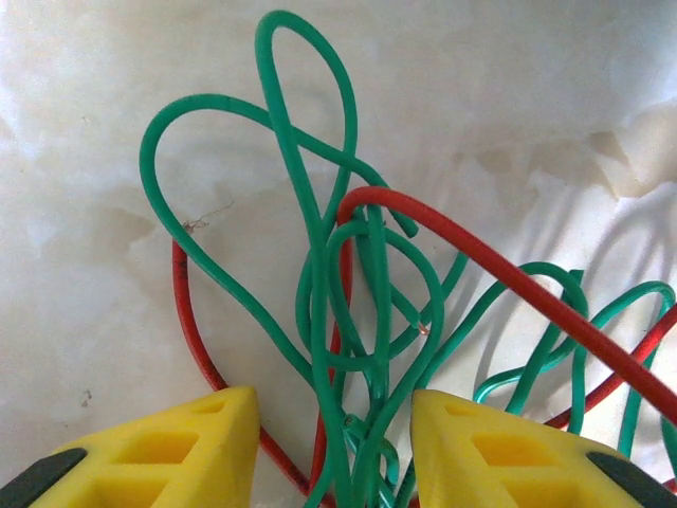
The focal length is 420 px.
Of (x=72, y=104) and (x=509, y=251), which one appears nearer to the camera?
(x=72, y=104)

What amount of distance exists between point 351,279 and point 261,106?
4.8 cm

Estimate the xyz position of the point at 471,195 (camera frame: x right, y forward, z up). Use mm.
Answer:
(38, 113, 17)

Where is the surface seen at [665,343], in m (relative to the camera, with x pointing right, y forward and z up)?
(0.102, 0.125, -0.026)

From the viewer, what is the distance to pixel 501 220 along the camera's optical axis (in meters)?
0.115

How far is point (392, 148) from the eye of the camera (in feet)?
0.356

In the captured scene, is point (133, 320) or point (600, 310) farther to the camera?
point (600, 310)

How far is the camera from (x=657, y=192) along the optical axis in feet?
0.409

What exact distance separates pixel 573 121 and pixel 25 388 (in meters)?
0.157

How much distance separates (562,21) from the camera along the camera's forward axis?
0.118 metres

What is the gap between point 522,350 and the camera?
116 mm

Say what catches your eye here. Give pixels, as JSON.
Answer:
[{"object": "green-and-red cables", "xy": [317, 265]}, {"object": "red cable", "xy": [509, 284]}]

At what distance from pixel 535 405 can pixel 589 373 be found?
20mm

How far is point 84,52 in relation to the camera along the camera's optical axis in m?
0.094

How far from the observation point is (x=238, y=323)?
0.101m

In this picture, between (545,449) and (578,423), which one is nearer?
(545,449)

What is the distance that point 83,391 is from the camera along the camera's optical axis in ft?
0.309

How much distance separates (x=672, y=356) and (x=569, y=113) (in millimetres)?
80
